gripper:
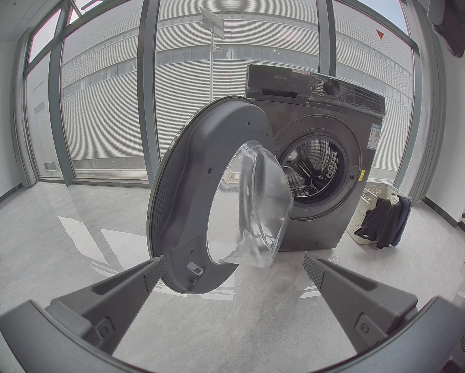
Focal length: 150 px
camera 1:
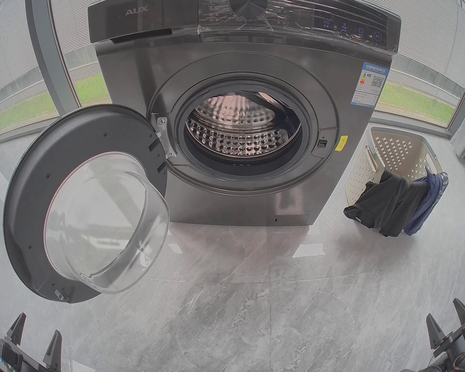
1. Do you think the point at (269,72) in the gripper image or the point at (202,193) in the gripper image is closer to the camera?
the point at (202,193) in the gripper image
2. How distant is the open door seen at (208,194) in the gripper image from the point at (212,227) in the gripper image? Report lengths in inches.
around 2.2in
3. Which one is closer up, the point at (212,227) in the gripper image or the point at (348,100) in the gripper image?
the point at (212,227) in the gripper image
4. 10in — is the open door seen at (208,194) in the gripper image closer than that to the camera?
yes
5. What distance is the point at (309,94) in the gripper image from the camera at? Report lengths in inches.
around 16.0in
